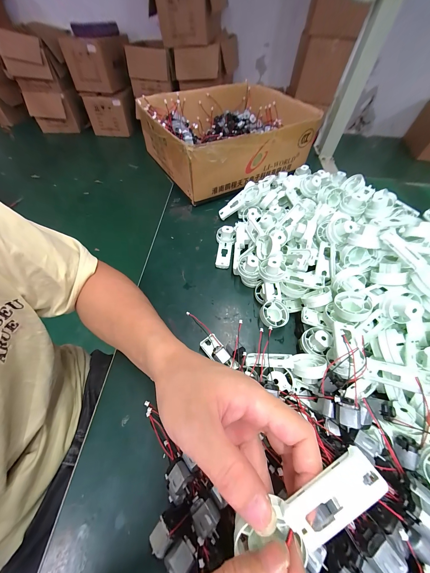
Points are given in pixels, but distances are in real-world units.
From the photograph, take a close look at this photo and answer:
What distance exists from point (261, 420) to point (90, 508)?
8.20 inches

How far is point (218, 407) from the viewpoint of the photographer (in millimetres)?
139

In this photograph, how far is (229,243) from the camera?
40.2cm

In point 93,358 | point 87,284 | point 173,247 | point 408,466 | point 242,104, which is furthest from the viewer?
point 242,104

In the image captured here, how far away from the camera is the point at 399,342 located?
0.25 m

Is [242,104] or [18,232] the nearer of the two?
[18,232]

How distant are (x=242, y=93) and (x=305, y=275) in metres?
0.68

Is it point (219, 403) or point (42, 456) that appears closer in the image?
point (219, 403)

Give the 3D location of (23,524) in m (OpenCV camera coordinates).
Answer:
(-0.253, 0.315, 0.276)

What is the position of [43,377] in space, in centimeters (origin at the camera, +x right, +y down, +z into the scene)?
(-22.2, 11.8, 27.0)

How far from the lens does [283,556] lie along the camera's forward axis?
4.26 inches

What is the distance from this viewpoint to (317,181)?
40.2 centimetres

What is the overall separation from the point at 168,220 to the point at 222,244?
140mm

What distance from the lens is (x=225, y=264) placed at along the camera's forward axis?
0.37 meters

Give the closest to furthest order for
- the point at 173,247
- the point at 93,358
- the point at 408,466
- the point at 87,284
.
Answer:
the point at 408,466 < the point at 87,284 < the point at 173,247 < the point at 93,358

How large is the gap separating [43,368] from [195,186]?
1.316ft

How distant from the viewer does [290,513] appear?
11.6 centimetres

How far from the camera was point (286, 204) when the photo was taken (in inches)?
18.89

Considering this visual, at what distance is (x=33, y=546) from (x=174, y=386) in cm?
36.7

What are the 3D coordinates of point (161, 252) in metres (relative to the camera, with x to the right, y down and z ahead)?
(-0.102, -0.065, 0.399)

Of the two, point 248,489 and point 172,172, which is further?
point 172,172

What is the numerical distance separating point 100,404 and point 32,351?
0.353 feet

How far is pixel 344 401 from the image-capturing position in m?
0.20
